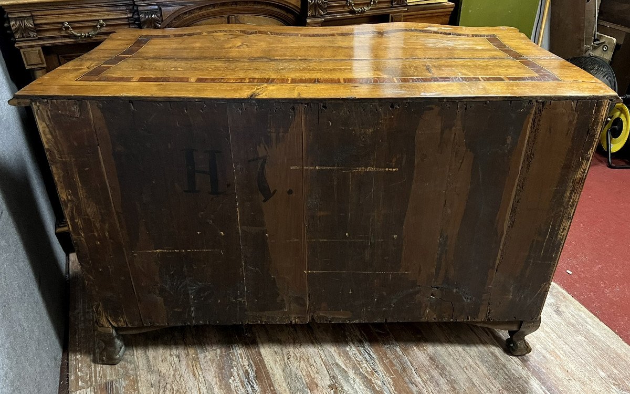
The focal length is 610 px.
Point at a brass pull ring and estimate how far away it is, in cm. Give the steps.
Pixel: (85, 34)
Endpoints: (62, 29), (104, 26)
Span in pixels = √((104 - 62)² + (29 - 26)²) = 42 px
Actual span ≈ 11.6 cm
Depth = focal length · actual span / span in pixels = 610 · 11.6 / 42 = 168.5 cm
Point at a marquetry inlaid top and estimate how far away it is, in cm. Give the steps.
Pixel: (315, 66)
Endpoints: (20, 93), (602, 84)
Span in pixels = √((602 - 20)² + (93 - 84)²) = 582 px
Actual span ≈ 128.3 cm
Depth = focal length · actual span / span in pixels = 610 · 128.3 / 582 = 134.5 cm
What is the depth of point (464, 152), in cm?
122.8
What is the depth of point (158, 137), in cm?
119.9
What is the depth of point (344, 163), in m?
1.237
